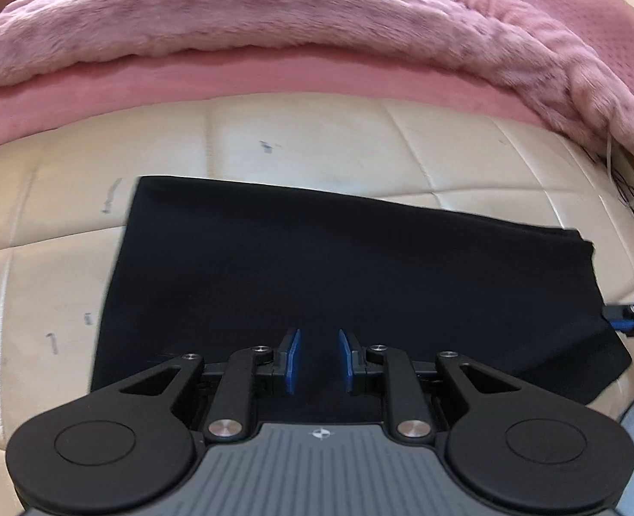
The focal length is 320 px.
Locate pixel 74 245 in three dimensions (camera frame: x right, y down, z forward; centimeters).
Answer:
(-19.8, -1.0, 20.7)

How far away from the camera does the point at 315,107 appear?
331 millimetres

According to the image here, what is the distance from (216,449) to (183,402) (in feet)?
0.078

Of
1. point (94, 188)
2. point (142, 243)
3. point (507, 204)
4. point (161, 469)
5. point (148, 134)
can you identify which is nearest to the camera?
point (161, 469)

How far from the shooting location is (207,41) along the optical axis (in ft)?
1.000

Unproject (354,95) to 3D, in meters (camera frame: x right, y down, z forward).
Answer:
(0.046, -0.201, 0.360)

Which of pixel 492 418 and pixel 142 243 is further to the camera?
pixel 142 243

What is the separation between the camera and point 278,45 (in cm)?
33.9

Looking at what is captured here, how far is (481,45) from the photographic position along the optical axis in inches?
15.57

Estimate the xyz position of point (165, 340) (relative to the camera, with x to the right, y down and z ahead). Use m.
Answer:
(-0.091, 0.049, 0.172)

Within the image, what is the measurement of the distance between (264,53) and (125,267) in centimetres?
30.8

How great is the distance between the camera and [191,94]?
311 millimetres

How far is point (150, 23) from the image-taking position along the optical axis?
264 millimetres

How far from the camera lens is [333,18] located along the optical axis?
1.076 feet

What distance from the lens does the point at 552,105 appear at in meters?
0.450

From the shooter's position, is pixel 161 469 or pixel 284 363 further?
pixel 284 363

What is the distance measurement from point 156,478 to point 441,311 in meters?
0.201

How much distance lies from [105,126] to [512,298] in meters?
0.426

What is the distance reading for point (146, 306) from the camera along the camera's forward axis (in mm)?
178

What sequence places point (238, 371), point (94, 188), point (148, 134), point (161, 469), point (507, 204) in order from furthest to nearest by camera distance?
1. point (507, 204)
2. point (148, 134)
3. point (94, 188)
4. point (238, 371)
5. point (161, 469)

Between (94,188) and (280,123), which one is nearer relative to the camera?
(94,188)

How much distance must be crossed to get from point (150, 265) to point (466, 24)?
0.584 m

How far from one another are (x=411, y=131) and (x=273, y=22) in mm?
217
